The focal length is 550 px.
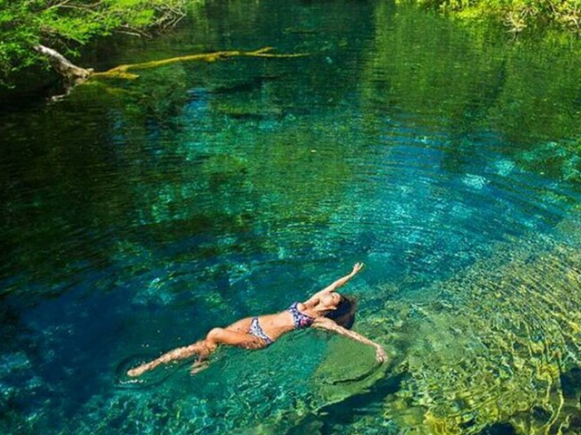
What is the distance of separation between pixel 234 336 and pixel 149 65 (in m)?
21.2

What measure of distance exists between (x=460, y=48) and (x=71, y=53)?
19273 millimetres

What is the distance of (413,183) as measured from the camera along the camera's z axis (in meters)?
13.0

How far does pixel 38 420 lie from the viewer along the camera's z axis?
6.76 metres

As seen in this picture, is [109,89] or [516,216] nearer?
[516,216]

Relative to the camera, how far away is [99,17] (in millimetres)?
26202

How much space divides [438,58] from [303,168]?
51.9 ft

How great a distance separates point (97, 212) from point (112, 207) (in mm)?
328

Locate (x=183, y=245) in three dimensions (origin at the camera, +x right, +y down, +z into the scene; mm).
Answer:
(-2048, 532, 10530)

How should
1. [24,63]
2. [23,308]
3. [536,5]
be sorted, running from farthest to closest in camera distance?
[536,5] → [24,63] → [23,308]

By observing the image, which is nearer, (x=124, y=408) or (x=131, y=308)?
(x=124, y=408)

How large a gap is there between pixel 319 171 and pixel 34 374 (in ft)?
26.9

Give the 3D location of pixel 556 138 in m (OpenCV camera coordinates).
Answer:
(7.83, -2.33, 16.04)

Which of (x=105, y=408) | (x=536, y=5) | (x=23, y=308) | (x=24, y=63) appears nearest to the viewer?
(x=105, y=408)

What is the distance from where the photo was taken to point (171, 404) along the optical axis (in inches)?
278

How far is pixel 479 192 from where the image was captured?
12627 mm

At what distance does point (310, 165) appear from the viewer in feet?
46.3

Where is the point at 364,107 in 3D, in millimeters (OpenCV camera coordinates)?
(2591, -3862, 19155)

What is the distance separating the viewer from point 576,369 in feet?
24.5

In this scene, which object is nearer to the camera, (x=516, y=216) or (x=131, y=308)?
(x=131, y=308)

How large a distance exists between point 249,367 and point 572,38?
30.7 metres

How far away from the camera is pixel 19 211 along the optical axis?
11.6m

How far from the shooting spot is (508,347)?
791 cm
